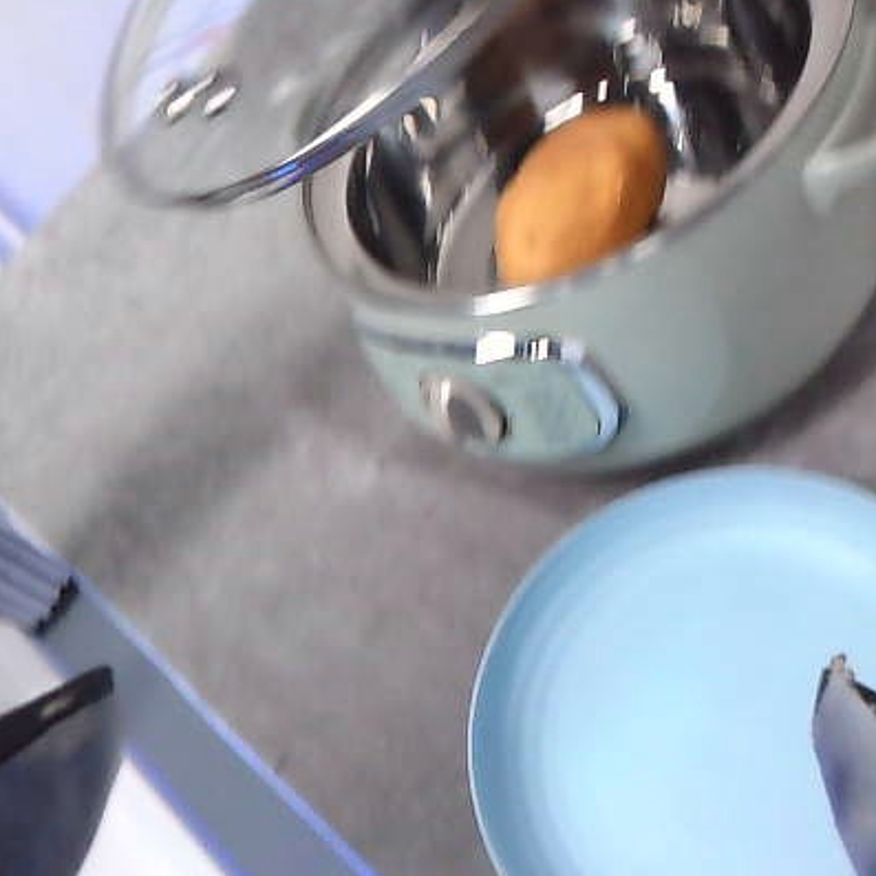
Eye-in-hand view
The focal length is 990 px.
How far is the plate at 742,729 from my fingertips?
271 millimetres
What left/right and up/down correction puts the orange-brown potato at 581,190 dead ahead of the jaws?
46 millimetres right, 43 millimetres up
What advance is still needed to bring the fingertips level with the orange-brown potato at 581,190?
319 millimetres
